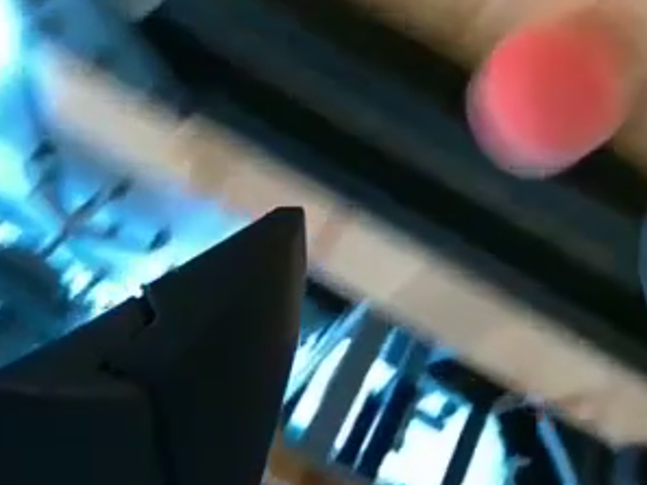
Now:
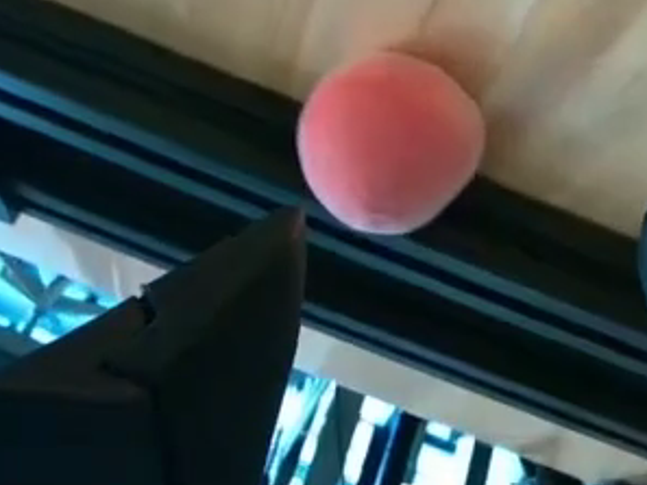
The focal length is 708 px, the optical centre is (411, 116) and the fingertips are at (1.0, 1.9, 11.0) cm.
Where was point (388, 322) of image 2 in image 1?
[501, 250]
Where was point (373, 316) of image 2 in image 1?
[489, 242]
